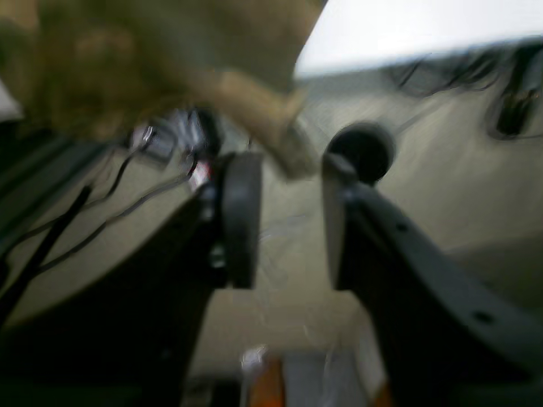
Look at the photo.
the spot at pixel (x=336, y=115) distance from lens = 93.7 centimeters
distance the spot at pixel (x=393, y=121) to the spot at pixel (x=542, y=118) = 45.8 centimeters
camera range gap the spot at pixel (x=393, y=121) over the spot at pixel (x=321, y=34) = 78.9 centimeters
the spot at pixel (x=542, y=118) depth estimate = 90.5 centimeters
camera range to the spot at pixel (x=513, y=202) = 108.2 centimeters
